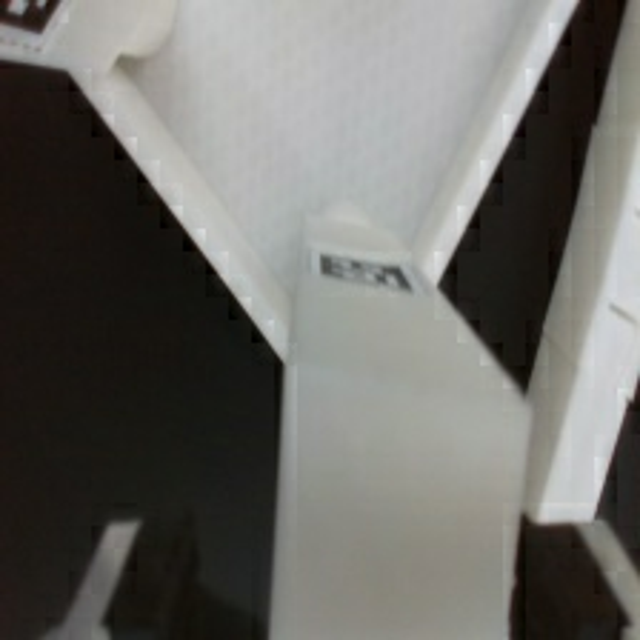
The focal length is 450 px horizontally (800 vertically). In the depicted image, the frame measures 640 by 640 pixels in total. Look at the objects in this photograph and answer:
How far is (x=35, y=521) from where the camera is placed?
0.695 ft

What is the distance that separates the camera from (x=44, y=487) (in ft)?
0.687

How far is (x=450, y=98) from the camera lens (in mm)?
183

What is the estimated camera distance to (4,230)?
0.193m

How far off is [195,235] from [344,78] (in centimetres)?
6.9

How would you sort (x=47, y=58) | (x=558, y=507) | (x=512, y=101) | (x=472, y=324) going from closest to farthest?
(x=47, y=58), (x=512, y=101), (x=558, y=507), (x=472, y=324)

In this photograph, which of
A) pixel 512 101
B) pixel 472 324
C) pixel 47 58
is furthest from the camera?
pixel 472 324

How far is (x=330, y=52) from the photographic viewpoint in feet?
0.594

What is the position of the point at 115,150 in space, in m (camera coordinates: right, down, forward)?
(-0.087, -0.038, 0.188)

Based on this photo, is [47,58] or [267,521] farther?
[267,521]

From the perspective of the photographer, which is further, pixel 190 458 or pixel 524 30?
pixel 190 458

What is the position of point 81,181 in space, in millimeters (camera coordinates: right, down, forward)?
(-102, -32, 190)

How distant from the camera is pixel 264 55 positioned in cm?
18.1

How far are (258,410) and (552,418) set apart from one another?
123 mm

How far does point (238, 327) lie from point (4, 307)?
0.103m

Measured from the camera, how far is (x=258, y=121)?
0.607 feet

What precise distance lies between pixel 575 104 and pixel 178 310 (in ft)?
0.567

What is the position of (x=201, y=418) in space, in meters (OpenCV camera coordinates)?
(-0.056, 0.026, 0.204)

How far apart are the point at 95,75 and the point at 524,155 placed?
0.165 m

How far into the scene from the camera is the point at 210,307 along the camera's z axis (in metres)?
0.197

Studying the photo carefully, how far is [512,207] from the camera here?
0.623 feet

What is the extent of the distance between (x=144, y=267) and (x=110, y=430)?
1.83 inches
